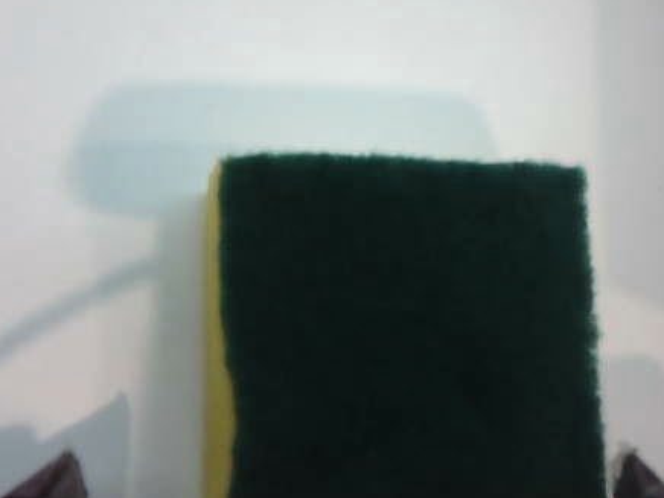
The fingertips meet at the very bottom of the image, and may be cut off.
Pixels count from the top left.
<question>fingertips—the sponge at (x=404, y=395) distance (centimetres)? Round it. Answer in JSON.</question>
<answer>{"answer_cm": 2}</answer>
